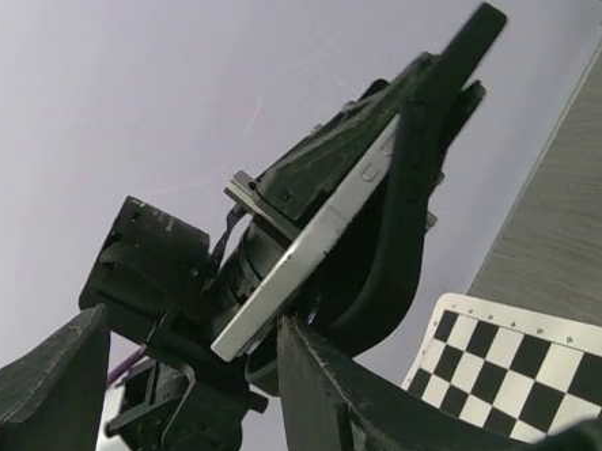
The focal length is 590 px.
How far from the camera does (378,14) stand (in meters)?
0.715

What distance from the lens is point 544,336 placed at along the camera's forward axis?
560 mm

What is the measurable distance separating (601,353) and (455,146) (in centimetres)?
33.5

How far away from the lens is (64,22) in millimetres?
629

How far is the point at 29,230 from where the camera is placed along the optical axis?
646mm

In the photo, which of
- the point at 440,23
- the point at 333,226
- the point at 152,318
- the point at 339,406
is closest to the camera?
the point at 339,406

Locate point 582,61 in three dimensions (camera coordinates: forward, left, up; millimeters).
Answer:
(743, -316, 185)

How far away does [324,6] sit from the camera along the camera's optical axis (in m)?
0.699

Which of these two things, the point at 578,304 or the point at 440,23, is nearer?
the point at 578,304

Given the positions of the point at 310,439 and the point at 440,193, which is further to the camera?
the point at 440,193

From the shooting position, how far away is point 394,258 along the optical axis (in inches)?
8.31

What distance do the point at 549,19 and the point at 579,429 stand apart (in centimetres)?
81.9

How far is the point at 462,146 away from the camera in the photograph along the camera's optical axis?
2.511 feet

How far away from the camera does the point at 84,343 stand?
0.376ft

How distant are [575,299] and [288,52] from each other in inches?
15.45

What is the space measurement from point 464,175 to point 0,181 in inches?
21.90

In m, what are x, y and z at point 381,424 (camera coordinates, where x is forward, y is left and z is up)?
(0.081, -0.011, -0.027)

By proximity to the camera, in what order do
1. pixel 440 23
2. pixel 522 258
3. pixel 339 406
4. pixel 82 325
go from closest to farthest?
1. pixel 339 406
2. pixel 82 325
3. pixel 522 258
4. pixel 440 23

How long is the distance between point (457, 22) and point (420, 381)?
1.382ft

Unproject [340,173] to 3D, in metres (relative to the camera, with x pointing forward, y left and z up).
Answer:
(0.226, -0.014, 0.019)

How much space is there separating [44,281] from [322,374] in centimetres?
63.6

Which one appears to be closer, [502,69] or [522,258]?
[522,258]

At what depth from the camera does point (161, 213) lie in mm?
316
